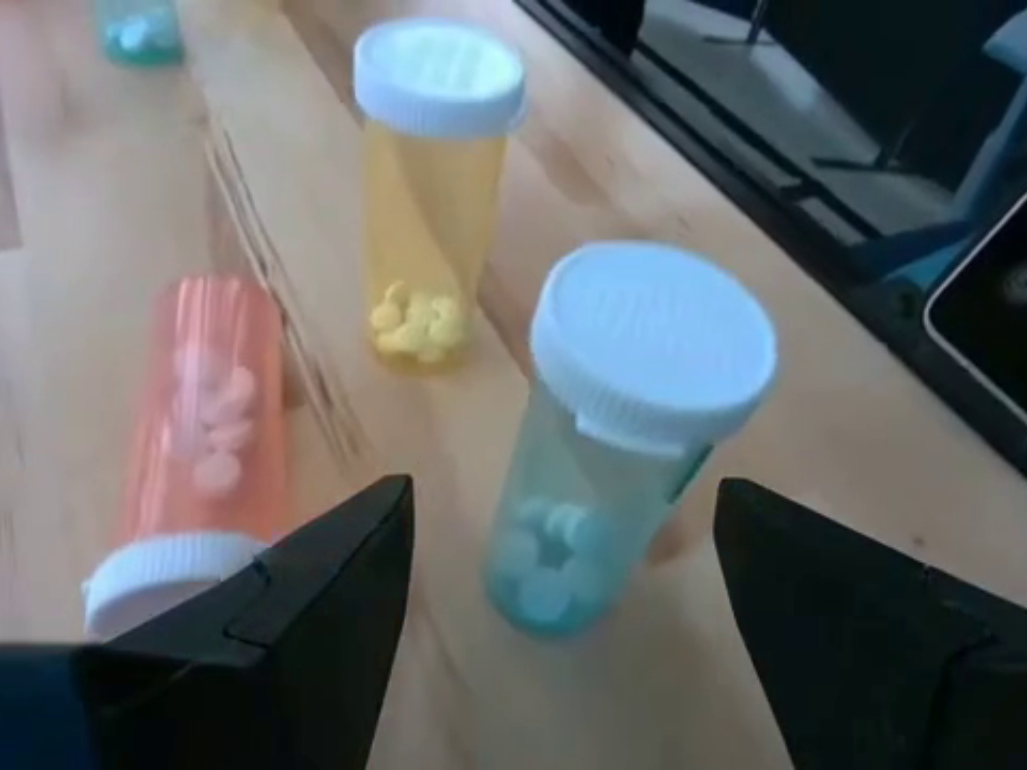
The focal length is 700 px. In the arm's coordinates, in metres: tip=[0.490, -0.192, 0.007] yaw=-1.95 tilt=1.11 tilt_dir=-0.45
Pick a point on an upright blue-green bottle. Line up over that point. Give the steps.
Upright blue-green bottle: pixel (623, 439)
Going straight down, the gripper lands at: (580, 511)
Gap right in the image ≈ -0.004 m
Gap up in the image ≈ -0.016 m (measured parallel to the ground, though from here the point appears above the landing spot)
Image right, in the arm's axes = (cos(yaw), sin(yaw)) = (cos(-1.95), sin(-1.95)) = (-0.370, -0.929)
Image up, in the arm's axes = (-sin(yaw), cos(yaw)) = (0.929, -0.370)
Move = gap right × image right + gap up × image up = -0.004 × (-0.370, -0.929) + (-0.016) × (0.929, -0.370) = (-0.013, 0.010) m
Target = tip + move = (0.490, -0.192) + (-0.013, 0.010) = (0.477, -0.182) m
Distance to move = √((-0.013)² + 0.010²) = 0.016 m
Lined up to begin with (within 0.02 m)? 0.016 < 0.02, so yes
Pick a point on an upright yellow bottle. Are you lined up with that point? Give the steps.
Upright yellow bottle: pixel (428, 189)
Going straight down, the gripper lands at: (580, 511)
Gap right in the image ≈ -0.028 m
Gap up in the image ≈ 0.041 m
Image right, in the arm's axes = (cos(yaw), sin(yaw)) = (cos(-1.95), sin(-1.95)) = (-0.370, -0.929)
Image up, in the arm's axes = (-sin(yaw), cos(yaw)) = (0.929, -0.370)
Move = gap right × image right + gap up × image up = -0.028 × (-0.370, -0.929) + 0.041 × (0.929, -0.370) = (0.048, 0.011) m
Target = tip + move = (0.490, -0.192) + (0.048, 0.011) = (0.538, -0.181) m
Distance to move = √(0.048² + 0.011²) = 0.049 m
Lined up (within 0.02 m)? 0.049 ≥ 0.02, so no
